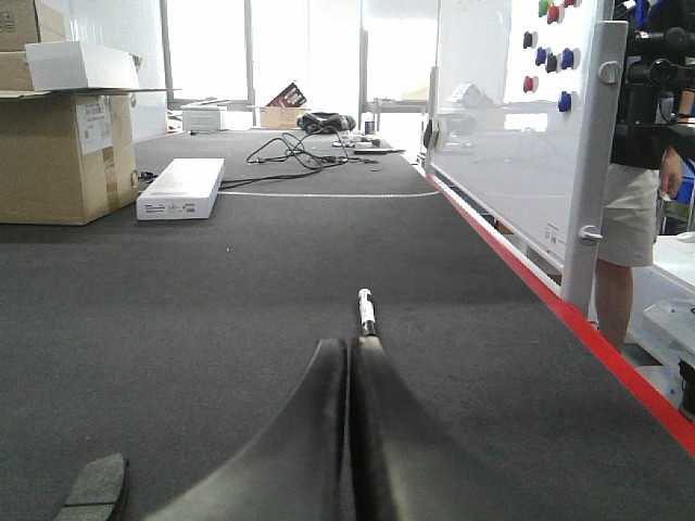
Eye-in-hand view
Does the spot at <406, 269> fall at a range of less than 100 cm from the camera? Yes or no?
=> yes
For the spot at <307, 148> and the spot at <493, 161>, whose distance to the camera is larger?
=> spot at <307, 148>
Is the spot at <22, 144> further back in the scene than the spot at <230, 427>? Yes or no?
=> yes
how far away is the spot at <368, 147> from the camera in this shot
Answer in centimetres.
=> 240.8
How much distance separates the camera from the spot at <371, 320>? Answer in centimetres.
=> 60.9
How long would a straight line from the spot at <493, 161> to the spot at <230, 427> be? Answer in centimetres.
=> 84.6
